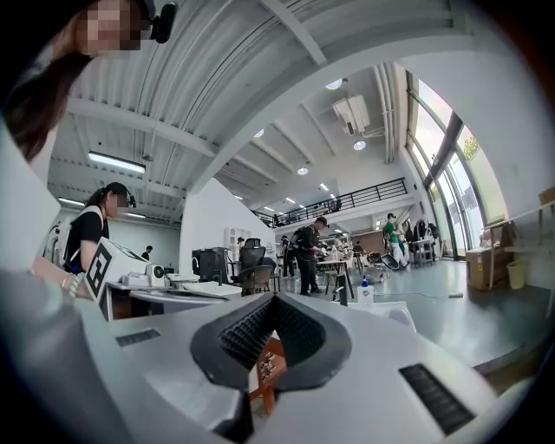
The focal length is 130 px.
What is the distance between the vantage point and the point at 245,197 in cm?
874.1

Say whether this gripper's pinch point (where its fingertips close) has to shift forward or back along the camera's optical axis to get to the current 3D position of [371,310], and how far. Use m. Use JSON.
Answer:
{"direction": "forward", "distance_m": 0.354}

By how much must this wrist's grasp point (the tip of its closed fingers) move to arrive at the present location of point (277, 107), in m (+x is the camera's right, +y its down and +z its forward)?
(0.004, -1.380, 1.037)

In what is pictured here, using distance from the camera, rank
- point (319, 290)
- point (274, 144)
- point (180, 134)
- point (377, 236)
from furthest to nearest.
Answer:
point (377, 236) → point (274, 144) → point (319, 290) → point (180, 134)

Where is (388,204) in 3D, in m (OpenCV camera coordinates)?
(4.648, -0.984, 4.466)

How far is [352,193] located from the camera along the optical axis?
18.345 feet

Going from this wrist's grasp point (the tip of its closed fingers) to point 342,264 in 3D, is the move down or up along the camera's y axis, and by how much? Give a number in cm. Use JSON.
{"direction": "down", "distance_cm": 52.6}

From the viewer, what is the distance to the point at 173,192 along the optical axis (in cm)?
275.5

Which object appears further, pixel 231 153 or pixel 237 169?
pixel 237 169

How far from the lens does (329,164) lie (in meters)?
6.234

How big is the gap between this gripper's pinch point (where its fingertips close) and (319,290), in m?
2.784

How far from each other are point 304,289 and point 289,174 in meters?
6.839

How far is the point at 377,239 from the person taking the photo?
614.9 centimetres

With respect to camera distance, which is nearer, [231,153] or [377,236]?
[231,153]

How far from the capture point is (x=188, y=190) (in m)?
2.709

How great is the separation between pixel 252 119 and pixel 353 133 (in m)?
4.154

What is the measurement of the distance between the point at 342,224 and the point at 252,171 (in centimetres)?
562.2

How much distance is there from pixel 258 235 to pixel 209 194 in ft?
8.122

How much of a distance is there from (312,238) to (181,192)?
335.9 centimetres

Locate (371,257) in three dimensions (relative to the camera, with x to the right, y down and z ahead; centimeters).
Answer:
(220.2, 70.6, 265.0)

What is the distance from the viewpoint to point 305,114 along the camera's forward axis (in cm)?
389.3

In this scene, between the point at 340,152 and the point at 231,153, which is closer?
the point at 231,153

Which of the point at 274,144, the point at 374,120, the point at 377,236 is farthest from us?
the point at 377,236

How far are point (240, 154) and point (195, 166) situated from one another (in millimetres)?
4112

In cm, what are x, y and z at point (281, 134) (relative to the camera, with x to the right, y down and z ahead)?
(17.1, -391.1, 484.9)

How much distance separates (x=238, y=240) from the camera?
14.122 feet

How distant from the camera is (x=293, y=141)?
5058mm
